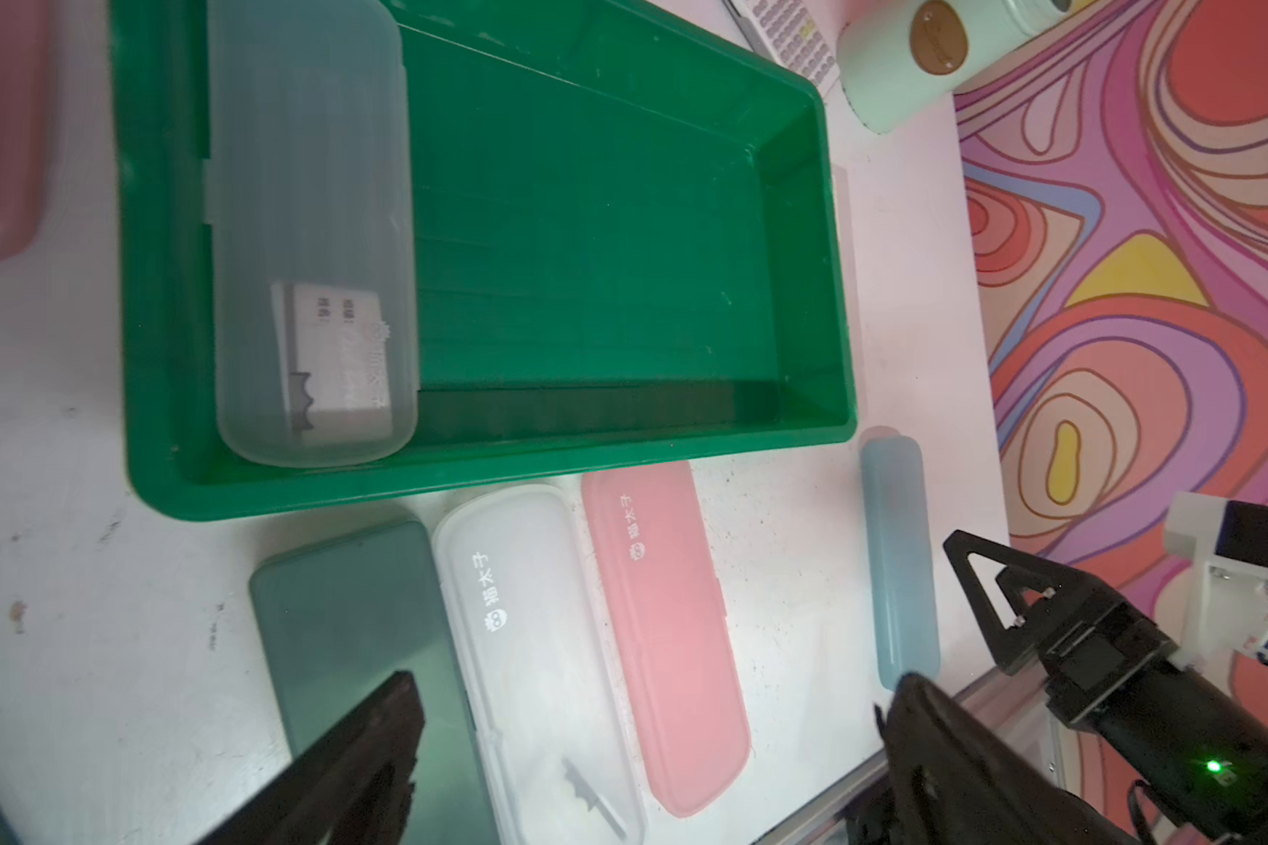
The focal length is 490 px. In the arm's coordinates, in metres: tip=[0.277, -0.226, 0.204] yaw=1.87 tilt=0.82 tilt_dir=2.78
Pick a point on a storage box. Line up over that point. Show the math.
Storage box: pixel (595, 261)
Going straight down, the gripper lands at: (458, 581)
Error right in the picture ≈ 0.074 m
Error up in the picture ≈ 0.179 m
Picture right, in the arm's axes = (cos(yaw), sin(yaw)) = (cos(1.87), sin(1.87)) = (-0.295, 0.956)
Picture up, in the arm's axes = (-sin(yaw), cos(yaw)) = (-0.956, -0.295)
Move = error right × picture right + error up × picture up = 0.074 × (-0.295, 0.956) + 0.179 × (-0.956, -0.295) = (-0.193, 0.018) m
New position = tip + move = (0.277, -0.226) + (-0.193, 0.018) = (0.084, -0.208) m
Length of the move = √((-0.193)² + 0.018²) = 0.194 m
Lined up to begin with (within 0.02 m)? 0.194 ≥ 0.02, so no
